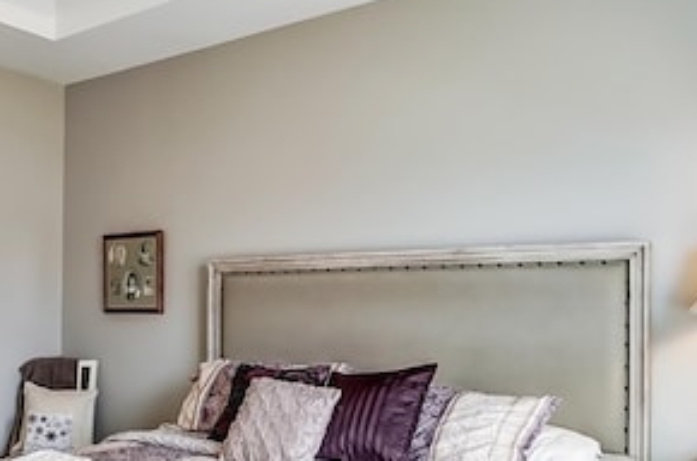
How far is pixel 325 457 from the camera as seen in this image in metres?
2.92

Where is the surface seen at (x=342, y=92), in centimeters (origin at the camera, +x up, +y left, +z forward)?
(65, 5, 395)

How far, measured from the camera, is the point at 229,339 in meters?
4.08

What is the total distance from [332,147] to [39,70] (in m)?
1.95

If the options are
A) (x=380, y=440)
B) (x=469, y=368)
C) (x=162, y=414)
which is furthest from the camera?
(x=162, y=414)

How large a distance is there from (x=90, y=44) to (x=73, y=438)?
2140mm

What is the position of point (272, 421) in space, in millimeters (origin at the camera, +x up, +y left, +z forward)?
(-718, 286, 2923)

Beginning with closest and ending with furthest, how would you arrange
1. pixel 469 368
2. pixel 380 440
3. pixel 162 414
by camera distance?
pixel 380 440 < pixel 469 368 < pixel 162 414

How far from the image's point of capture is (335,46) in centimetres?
398

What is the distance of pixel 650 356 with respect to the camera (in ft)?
10.4

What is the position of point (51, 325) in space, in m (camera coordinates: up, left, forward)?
(-0.59, 1.86, 4.70)

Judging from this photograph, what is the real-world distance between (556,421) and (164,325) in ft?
7.06

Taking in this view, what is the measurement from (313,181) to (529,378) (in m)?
1.39

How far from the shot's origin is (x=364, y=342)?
3.69m

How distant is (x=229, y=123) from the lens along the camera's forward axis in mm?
4275

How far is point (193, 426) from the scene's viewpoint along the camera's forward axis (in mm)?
3460

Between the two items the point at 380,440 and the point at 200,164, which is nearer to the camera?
the point at 380,440

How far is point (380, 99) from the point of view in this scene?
12.6 feet

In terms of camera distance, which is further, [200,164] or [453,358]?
[200,164]

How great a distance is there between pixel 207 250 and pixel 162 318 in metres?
0.49

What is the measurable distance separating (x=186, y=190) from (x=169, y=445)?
165cm

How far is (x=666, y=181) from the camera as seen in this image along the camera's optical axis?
10.7 feet
